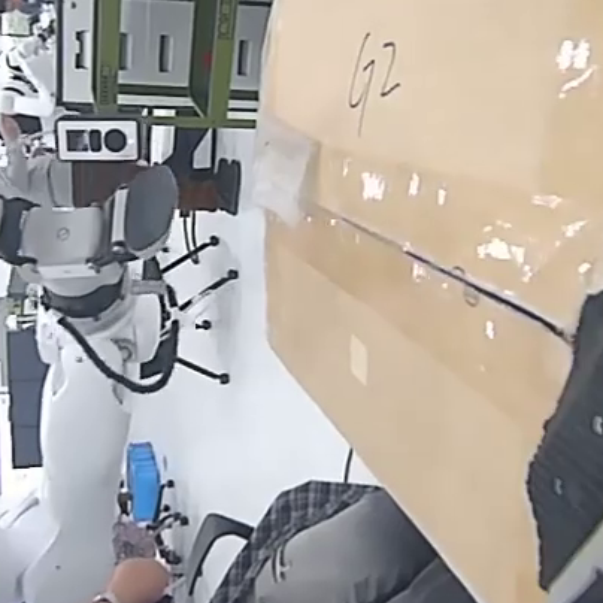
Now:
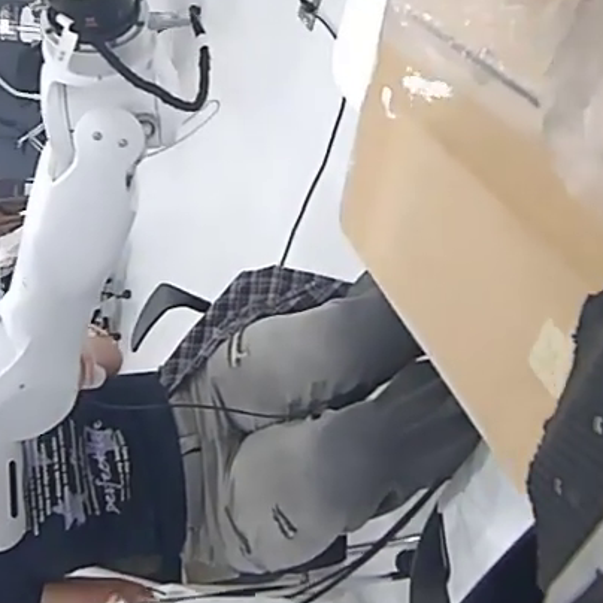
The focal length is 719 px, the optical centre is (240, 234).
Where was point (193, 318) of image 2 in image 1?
[239, 545]
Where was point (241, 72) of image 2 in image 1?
hidden
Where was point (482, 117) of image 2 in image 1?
[317, 227]
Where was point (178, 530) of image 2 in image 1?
out of view
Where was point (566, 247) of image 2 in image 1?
[359, 283]
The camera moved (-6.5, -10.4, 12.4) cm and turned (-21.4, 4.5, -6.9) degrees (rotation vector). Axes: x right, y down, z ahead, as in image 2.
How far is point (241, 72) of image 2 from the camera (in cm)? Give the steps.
Same point in image 1: hidden, so can't triangulate
Estimated depth ≈ 261.9 cm
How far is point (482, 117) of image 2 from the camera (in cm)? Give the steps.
Same point in image 1: (317, 227)
Lens distortion: small
Corrected for the turn = (317, 227) rotated by (21.4, -4.5, 6.9) degrees = (281, -48)
Parallax in x = 281 - 482 = -201 px
Pixels from centre = 281 - 240 = 41 px
Depth = (focal length × move right - pixels from centre × move ahead) / parallax = (719 × (-6.5) - 41 × 12.4) / (-201) = (-4673.5 - 508.4) / (-201) = -5181.9 / (-201) = 25.8 cm
